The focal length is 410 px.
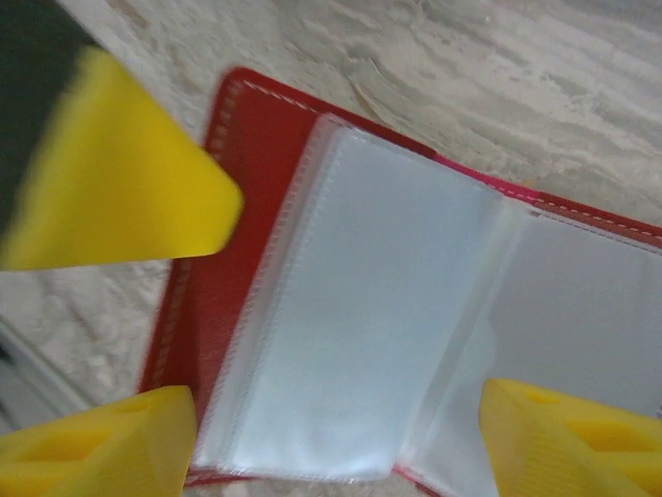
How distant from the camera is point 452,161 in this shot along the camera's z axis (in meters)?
0.137

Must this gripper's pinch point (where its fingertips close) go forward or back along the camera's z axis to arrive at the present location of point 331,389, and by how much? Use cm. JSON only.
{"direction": "forward", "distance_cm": 1.8}

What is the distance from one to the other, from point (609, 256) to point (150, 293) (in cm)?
18.8

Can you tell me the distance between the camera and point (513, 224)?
129mm

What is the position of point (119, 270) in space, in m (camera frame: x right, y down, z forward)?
(-0.109, 0.011, 0.205)

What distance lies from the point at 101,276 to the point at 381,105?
0.546ft

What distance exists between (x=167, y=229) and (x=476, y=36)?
12.2cm

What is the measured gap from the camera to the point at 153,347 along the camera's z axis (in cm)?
9.1

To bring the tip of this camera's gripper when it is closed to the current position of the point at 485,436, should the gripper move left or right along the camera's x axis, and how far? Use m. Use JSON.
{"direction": "right", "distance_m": 0.034}

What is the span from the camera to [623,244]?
11.7 cm

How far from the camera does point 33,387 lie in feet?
0.765

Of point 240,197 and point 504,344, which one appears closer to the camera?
point 240,197

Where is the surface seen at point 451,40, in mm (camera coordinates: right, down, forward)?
(42, -73, 140)

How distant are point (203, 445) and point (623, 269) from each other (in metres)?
0.126

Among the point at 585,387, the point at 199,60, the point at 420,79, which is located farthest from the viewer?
the point at 199,60

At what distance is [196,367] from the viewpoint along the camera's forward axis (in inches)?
3.73

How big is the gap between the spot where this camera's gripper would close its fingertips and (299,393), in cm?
1.7

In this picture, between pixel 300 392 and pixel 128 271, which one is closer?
pixel 300 392

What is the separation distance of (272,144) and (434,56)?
0.085 m

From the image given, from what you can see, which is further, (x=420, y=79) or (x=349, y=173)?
(x=420, y=79)

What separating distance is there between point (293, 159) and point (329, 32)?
96 mm

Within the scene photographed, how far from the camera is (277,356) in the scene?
10.1 cm

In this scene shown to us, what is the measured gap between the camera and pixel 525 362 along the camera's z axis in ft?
0.416

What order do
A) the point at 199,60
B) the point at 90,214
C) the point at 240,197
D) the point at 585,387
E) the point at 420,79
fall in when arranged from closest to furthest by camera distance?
the point at 90,214 < the point at 240,197 < the point at 585,387 < the point at 420,79 < the point at 199,60

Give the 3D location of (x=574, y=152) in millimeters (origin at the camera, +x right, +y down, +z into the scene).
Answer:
(75, -30, 123)

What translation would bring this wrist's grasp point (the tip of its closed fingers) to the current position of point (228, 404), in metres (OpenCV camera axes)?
(-0.027, 0.003, 0.006)

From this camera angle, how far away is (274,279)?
0.313 ft
